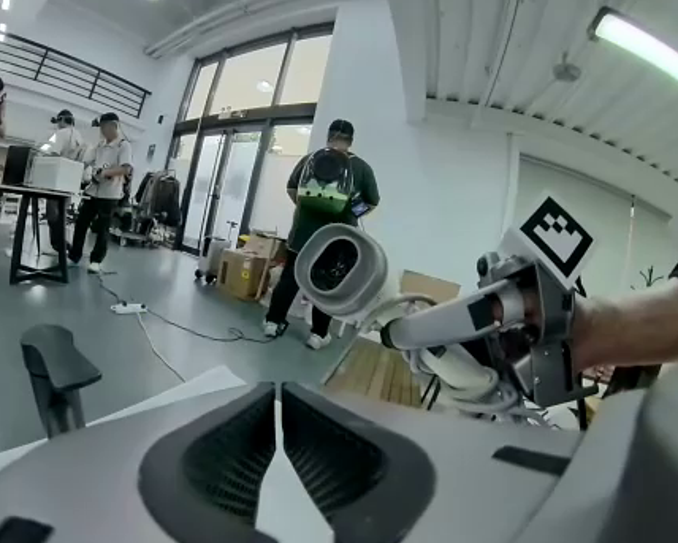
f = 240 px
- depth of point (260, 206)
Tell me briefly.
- About 328 centimeters.
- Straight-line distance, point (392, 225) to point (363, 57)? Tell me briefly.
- approx 223 centimeters
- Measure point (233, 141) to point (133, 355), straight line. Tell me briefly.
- Close to 374 centimeters.
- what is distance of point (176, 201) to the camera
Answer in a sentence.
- The camera is 346 centimeters from point (176, 201).
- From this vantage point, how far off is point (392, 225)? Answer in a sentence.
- It's 258 centimeters away.
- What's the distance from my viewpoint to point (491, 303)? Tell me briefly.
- 17 centimeters from the camera.
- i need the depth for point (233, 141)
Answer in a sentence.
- The depth is 343 centimeters.
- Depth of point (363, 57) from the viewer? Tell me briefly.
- Roughly 253 centimeters from the viewpoint.
